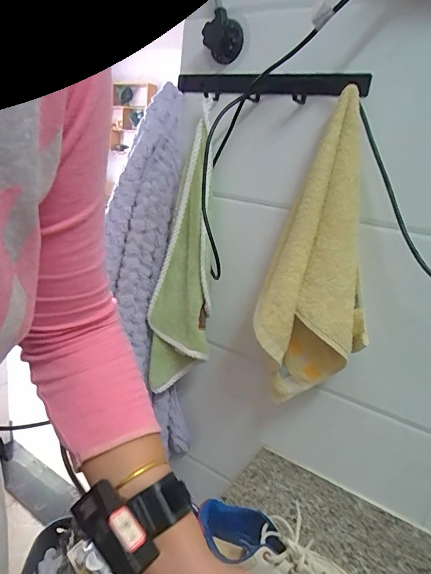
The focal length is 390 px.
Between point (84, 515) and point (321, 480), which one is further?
point (321, 480)

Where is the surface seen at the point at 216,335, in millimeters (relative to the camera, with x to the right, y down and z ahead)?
(2, 118, 948)

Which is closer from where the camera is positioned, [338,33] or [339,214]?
[339,214]

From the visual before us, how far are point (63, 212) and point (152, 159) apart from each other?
47.9 cm

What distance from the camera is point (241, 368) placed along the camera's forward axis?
0.805 meters

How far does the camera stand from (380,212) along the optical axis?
0.576 m

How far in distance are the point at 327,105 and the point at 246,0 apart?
0.241 metres

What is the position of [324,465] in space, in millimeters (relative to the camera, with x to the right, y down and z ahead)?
(211, 346, 758)

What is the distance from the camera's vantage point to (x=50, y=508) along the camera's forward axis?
1480 mm

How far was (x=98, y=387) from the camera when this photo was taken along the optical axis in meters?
0.344

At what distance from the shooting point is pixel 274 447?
2.578 feet

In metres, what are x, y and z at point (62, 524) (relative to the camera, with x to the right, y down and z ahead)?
(-0.426, 0.663, 1.087)

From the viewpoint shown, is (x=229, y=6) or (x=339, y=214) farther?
(x=229, y=6)

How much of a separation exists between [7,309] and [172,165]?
1.888 feet

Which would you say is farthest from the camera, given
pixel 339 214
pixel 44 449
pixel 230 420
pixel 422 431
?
pixel 44 449

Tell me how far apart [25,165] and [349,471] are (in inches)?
29.60

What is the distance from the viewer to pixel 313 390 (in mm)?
711

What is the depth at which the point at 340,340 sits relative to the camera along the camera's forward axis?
0.552 metres

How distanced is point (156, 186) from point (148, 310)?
0.240 m

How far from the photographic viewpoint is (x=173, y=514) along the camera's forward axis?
0.316 metres

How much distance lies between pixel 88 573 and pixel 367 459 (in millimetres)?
787

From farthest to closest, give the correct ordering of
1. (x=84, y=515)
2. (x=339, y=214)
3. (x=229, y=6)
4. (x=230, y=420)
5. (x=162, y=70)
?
1. (x=230, y=420)
2. (x=162, y=70)
3. (x=229, y=6)
4. (x=339, y=214)
5. (x=84, y=515)

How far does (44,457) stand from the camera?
169.0 cm
